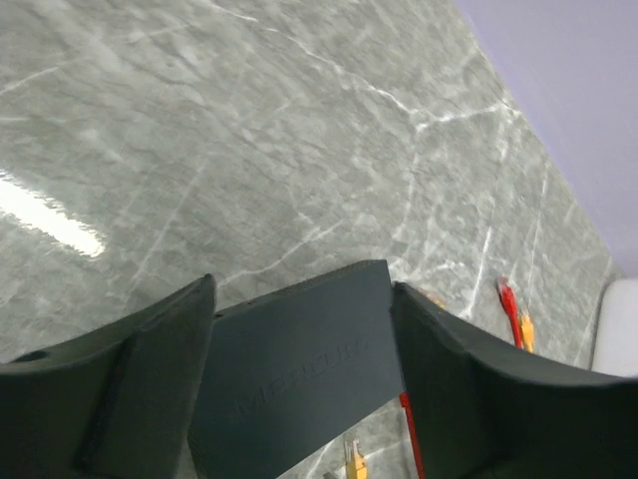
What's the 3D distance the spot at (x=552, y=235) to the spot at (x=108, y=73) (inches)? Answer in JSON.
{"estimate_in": 20.4}

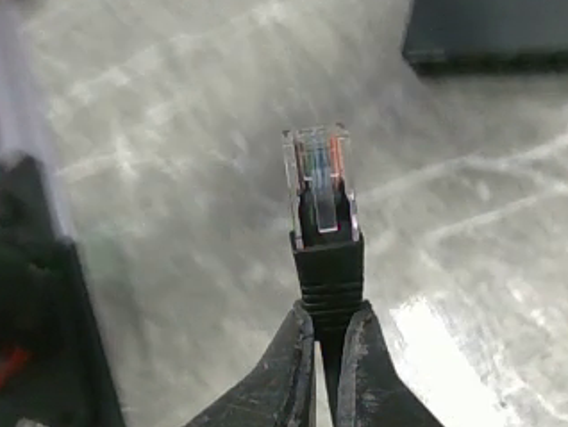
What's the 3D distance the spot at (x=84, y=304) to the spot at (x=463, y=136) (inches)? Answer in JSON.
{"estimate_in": 9.2}

